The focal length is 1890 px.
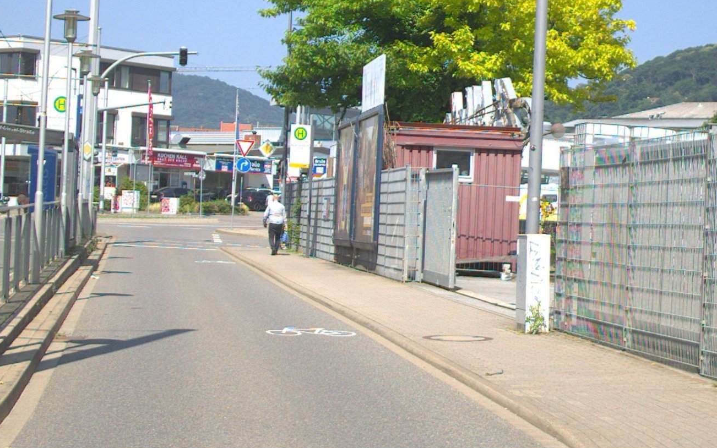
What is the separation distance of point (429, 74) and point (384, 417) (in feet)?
131

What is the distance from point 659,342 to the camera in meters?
17.5

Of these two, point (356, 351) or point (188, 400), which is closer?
point (188, 400)

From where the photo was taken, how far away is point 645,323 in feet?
59.7

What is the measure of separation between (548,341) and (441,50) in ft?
113

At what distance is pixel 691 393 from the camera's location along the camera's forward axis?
14.7 m

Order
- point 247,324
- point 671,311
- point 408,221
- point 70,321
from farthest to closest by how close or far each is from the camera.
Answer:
point 408,221
point 247,324
point 70,321
point 671,311

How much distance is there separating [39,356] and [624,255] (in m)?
6.32

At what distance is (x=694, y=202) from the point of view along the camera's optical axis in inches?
659

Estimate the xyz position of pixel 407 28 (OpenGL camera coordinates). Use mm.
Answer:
(1405, 5598, -54459)

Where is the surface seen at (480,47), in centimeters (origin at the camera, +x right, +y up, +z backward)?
(328, 473, -5065)

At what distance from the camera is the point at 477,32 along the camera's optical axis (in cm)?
5051

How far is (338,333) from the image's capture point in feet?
68.9

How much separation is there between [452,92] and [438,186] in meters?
20.2

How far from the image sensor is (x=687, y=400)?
1415 centimetres

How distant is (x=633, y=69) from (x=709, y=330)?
36.5 m

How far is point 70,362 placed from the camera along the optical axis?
16.6 m

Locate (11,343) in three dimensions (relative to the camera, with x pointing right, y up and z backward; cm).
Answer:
(-288, -99, -1574)

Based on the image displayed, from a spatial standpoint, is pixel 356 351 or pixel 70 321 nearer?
pixel 356 351

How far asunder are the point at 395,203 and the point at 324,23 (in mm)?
16284

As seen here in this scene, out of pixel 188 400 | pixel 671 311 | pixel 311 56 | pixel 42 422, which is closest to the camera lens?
pixel 42 422

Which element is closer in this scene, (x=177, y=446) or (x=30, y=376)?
(x=177, y=446)

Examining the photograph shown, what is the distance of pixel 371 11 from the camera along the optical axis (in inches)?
2149
